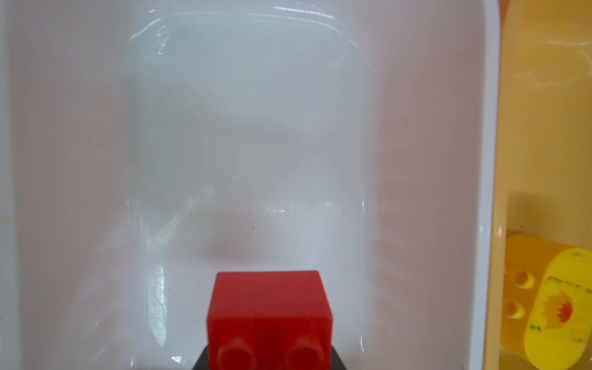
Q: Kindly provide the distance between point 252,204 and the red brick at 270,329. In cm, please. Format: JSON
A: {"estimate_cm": 9.2}
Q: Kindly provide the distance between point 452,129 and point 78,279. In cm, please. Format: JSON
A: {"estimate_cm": 16.1}
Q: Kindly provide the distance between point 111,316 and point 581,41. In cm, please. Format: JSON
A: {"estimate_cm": 30.4}
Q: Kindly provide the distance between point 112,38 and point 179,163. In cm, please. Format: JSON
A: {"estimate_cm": 6.2}
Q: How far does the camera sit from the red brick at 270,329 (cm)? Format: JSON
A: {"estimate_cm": 6.9}
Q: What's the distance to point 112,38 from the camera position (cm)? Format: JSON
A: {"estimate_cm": 12.9}
